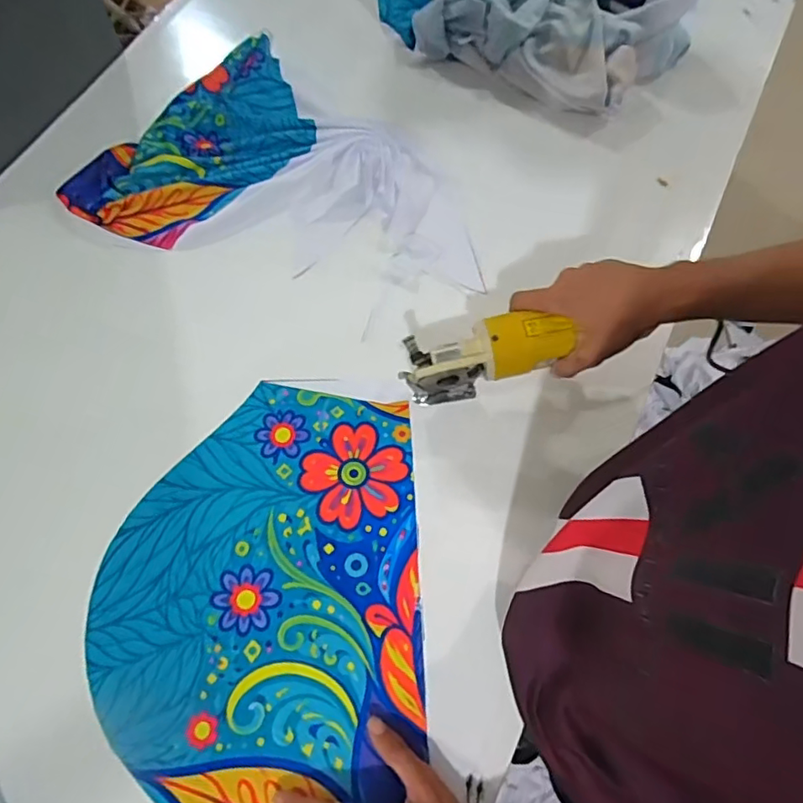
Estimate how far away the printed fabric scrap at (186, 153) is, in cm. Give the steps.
Opposite edges: (80, 217), (279, 60)
Actual span ≈ 31.7 cm
Span in the image = √((279 - 80)² + (217 - 60)²) = 253 px
Focal length ≈ 560 px
Distance from the camera = focal length · actual span / span in the image = 560 · 31.7 / 253 = 70.2 cm
